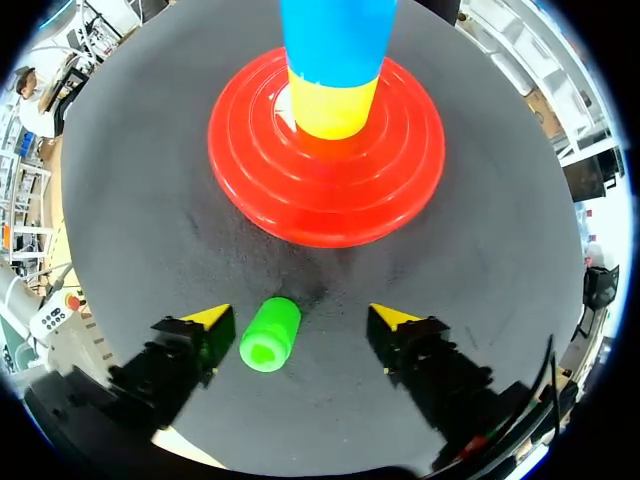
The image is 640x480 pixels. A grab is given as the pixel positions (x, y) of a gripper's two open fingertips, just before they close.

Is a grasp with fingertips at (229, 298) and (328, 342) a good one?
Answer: Yes

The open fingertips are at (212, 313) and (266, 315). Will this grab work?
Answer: No

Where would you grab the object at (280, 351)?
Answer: [[239, 308], [312, 343]]

